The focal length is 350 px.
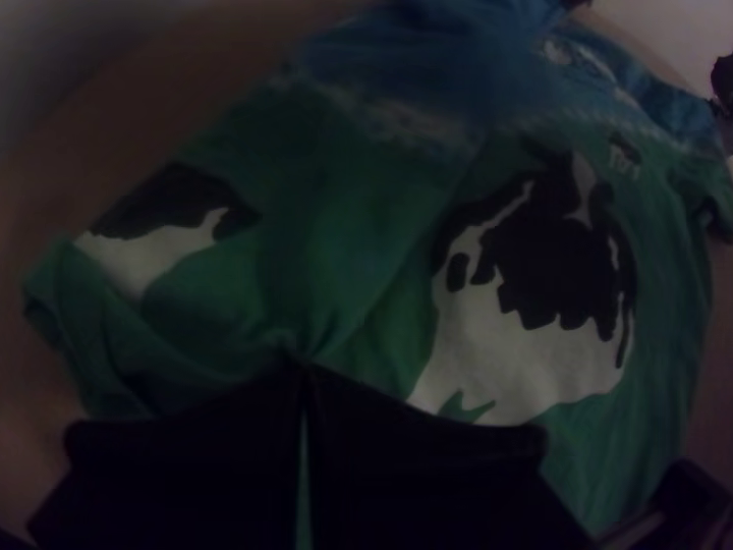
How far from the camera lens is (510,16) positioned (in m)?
0.255

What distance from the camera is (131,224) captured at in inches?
5.32

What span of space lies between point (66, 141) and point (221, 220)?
0.694ft

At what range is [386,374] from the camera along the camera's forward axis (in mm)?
142

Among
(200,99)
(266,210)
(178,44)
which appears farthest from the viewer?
(178,44)

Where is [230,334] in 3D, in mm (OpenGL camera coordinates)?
(-45, -20, -110)

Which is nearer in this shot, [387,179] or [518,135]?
[387,179]

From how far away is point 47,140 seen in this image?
0.201m

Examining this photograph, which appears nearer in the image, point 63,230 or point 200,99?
point 63,230

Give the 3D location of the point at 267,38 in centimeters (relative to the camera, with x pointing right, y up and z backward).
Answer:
(-8.0, 21.7, -25.8)

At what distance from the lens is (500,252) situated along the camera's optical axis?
0.554 ft

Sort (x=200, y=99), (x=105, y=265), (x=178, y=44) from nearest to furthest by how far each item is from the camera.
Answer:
(x=105, y=265), (x=200, y=99), (x=178, y=44)

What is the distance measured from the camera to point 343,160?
176 mm

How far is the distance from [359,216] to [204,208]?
0.073m

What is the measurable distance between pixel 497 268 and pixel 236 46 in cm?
28.1

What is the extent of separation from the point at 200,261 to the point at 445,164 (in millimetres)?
137

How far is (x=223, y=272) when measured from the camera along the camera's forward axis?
13.1 cm

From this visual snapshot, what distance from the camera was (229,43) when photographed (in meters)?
0.255

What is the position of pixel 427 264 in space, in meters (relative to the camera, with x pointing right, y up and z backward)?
(0.028, 0.005, -0.163)

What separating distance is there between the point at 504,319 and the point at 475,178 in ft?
0.261

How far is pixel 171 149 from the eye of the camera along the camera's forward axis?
19.3cm

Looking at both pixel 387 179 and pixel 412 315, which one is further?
pixel 387 179

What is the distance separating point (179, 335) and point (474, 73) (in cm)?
25.2
